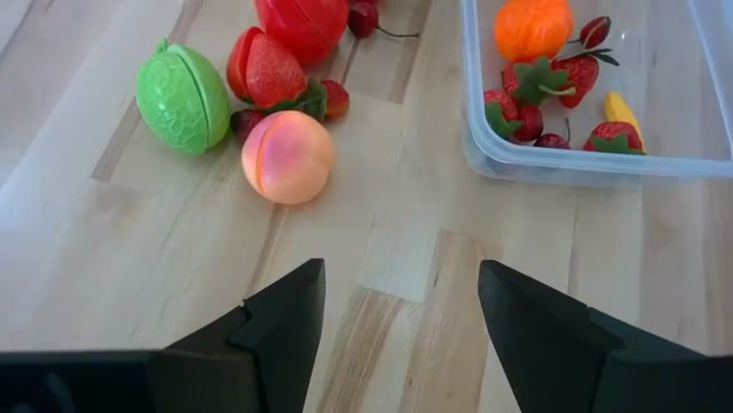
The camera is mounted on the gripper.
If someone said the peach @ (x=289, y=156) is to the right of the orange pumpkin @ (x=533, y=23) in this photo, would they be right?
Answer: no
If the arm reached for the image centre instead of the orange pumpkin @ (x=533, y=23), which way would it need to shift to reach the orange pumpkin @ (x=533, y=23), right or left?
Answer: right
